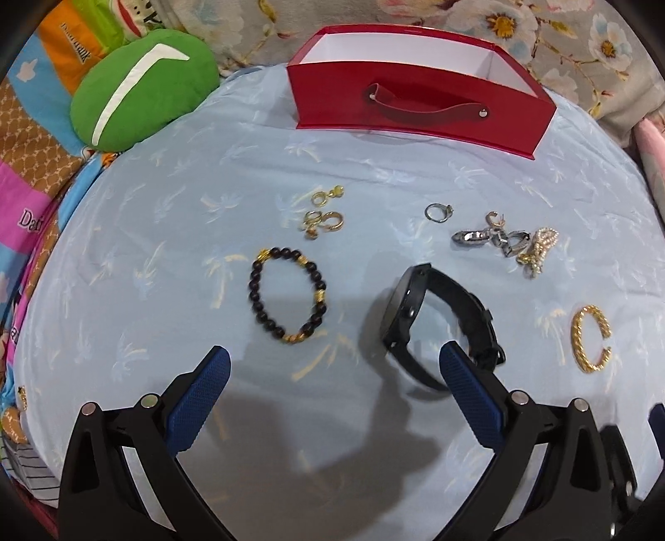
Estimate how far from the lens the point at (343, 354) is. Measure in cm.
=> 15.1 cm.
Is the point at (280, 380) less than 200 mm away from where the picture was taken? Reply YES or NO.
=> YES.
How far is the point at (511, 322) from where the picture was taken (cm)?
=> 14.8 cm.
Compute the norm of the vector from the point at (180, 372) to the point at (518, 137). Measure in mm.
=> 426 mm.
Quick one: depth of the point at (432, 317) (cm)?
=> 15.8 cm.
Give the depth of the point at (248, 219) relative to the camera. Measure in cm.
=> 21.5 cm.
